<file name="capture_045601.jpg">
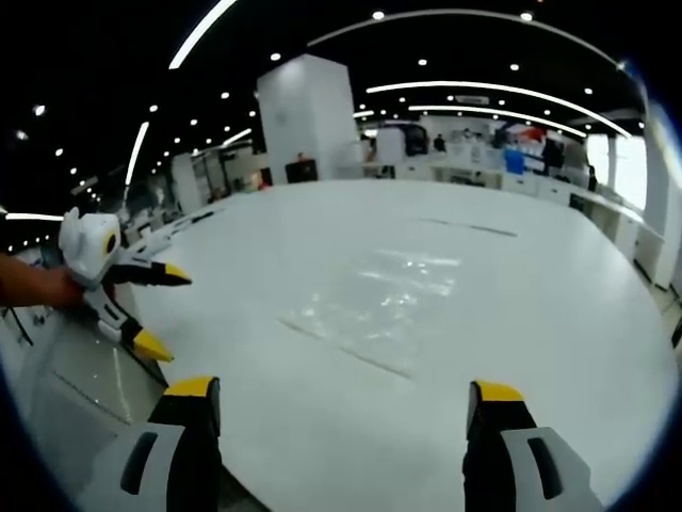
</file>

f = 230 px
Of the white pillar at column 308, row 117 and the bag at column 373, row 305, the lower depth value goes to the bag.
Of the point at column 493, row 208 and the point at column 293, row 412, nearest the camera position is the point at column 293, row 412.
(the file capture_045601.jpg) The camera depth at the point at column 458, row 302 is 24.1 centimeters.
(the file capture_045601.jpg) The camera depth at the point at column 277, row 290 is 30.6 centimeters.
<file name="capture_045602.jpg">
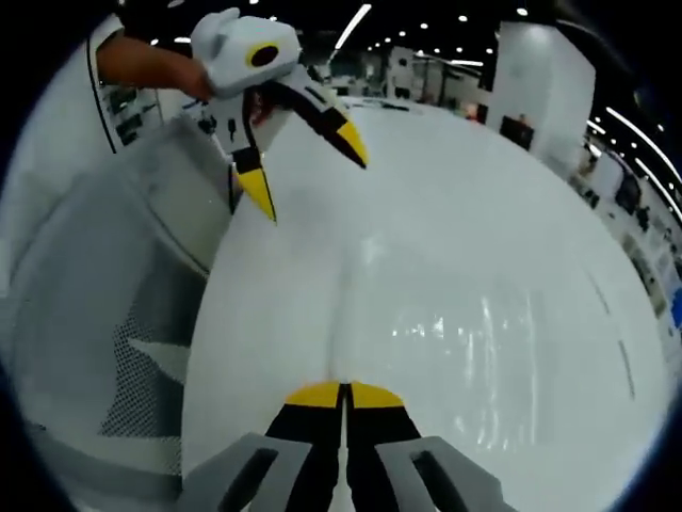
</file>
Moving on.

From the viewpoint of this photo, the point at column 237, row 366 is 14.6 centimeters away.
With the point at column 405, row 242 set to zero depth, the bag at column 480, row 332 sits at -7.0 centimeters.
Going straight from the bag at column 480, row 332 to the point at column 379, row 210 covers 17.4 centimeters.
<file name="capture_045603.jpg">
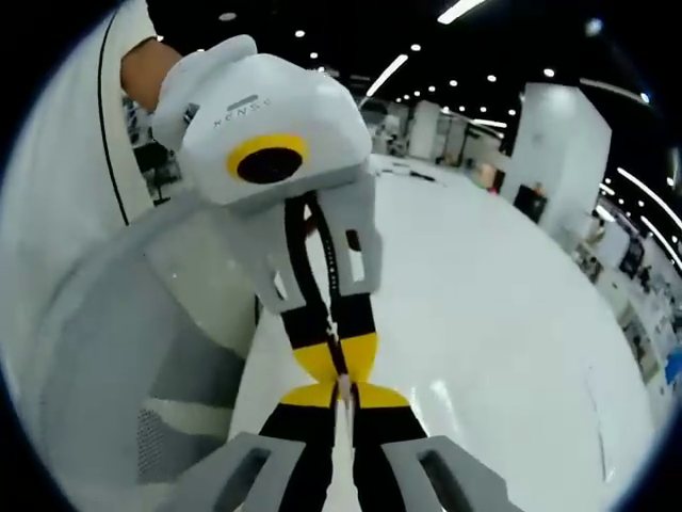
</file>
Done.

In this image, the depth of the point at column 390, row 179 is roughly 73.8 centimeters.
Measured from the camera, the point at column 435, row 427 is 17.4 centimeters away.
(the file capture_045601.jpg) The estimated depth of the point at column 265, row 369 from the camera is 19.6 centimeters.
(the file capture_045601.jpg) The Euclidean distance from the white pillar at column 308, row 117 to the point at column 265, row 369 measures 204.9 centimeters.
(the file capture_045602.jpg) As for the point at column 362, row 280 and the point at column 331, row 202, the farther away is the point at column 331, row 202.
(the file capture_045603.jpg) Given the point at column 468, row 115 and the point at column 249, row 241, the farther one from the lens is the point at column 468, row 115.
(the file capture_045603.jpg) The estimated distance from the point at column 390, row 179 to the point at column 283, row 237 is 72.2 centimeters.
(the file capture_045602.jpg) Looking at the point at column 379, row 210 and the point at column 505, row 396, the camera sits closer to the point at column 505, row 396.
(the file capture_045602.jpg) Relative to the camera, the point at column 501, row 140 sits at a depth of 62.9 centimeters.
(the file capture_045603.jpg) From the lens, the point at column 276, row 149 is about 6.6 centimeters away.
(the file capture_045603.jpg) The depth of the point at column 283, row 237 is 11.1 centimeters.
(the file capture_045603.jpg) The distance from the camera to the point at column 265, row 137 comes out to 6.1 centimeters.
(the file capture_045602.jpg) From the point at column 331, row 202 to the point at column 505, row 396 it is 27.4 centimeters.
